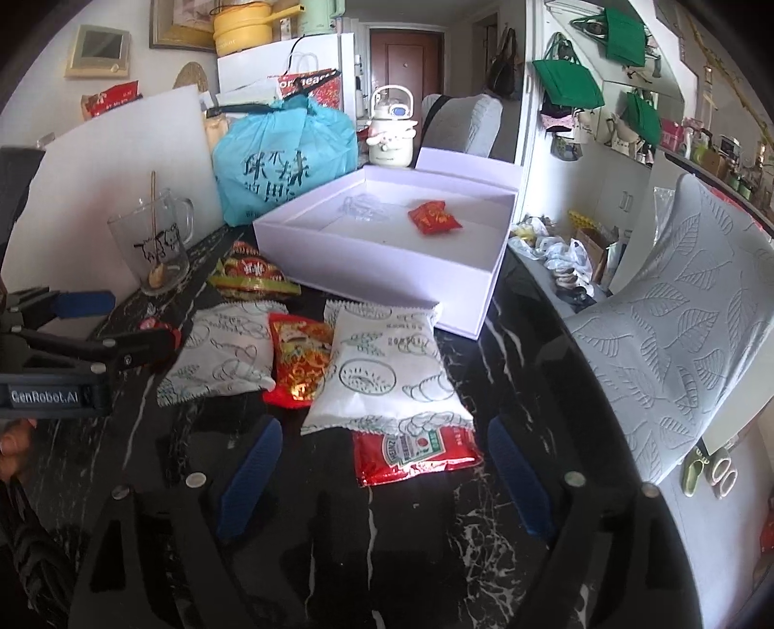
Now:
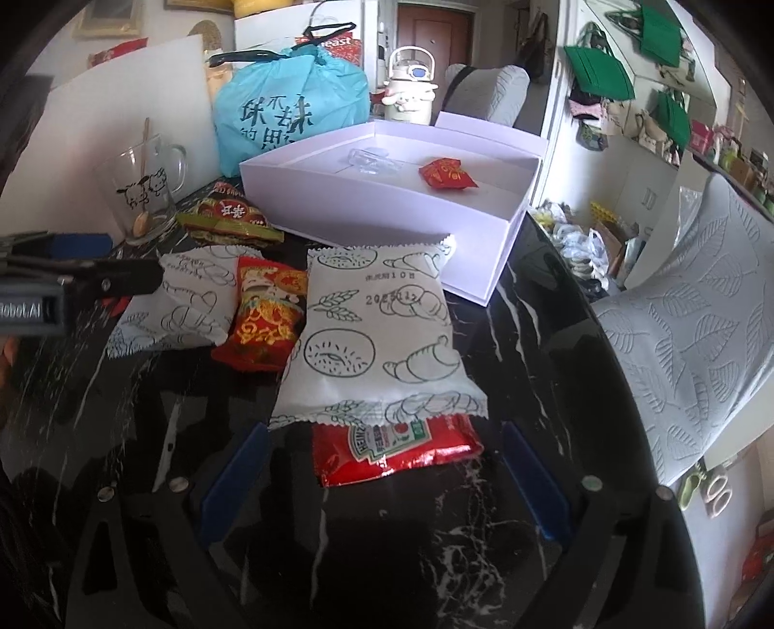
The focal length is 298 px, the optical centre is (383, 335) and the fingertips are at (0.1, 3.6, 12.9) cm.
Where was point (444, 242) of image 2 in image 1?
[435, 309]
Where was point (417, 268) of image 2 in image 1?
[422, 323]
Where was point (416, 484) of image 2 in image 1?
[435, 482]
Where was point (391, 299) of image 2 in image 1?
[407, 342]
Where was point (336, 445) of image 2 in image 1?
[373, 456]
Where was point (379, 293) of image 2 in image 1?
[398, 337]
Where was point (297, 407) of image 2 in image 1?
[330, 417]
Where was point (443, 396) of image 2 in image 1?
[442, 415]
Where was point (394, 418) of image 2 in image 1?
[406, 430]
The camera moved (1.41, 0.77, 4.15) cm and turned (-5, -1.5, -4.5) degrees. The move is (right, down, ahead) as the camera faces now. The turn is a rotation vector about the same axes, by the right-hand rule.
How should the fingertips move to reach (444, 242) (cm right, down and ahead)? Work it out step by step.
Match in image 1: (435, 309)
Lens distortion: too large to triangulate
Estimated depth ≈ 15.8 cm
Right of the camera ≈ 3.4 cm
Down from the camera ≈ -5.2 cm
Offset = (right, down, depth) − fingertips = (3.4, -5.2, 15.8) − (0.1, 3.6, 12.9) = (3.3, -8.8, 2.9) cm
Is that point where the fingertips would close? no
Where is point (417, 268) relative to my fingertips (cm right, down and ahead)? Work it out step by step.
Match in image 1: (422, 323)
Lens distortion: too large to triangulate
Estimated depth ≈ 12.8 cm
Right of the camera = (x − centre x) × depth ÷ focal length = (417 − 383) × 12.8 ÷ 298 = 1.5 cm
Down from the camera = (y − centre y) × depth ÷ focal length = (268 − 335) × 12.8 ÷ 298 = -2.9 cm
Offset = (right, down, depth) − fingertips = (1.5, -2.9, 12.8) − (0.1, 3.6, 12.9) = (1.4, -6.5, -0.1) cm
Is that point where the fingertips would close? no
